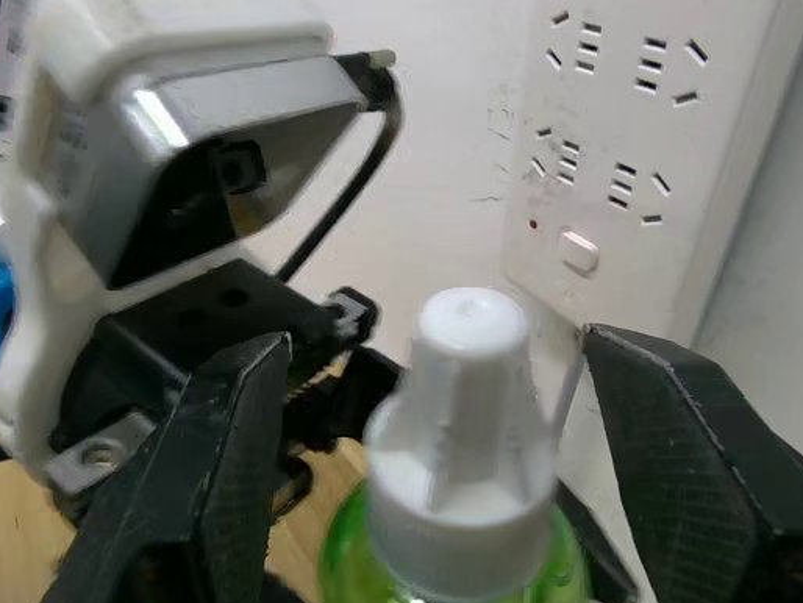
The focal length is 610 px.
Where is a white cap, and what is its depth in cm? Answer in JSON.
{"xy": [461, 474], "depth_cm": 8.9}
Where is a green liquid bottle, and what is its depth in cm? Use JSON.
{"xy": [452, 556], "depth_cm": 9.0}
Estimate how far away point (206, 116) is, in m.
0.084
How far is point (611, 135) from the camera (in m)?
0.212
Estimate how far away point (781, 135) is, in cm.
19.4
